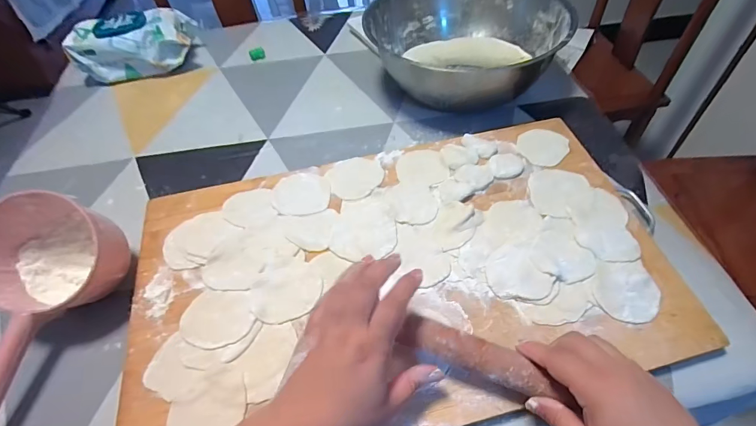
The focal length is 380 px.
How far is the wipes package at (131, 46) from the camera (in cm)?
64.6
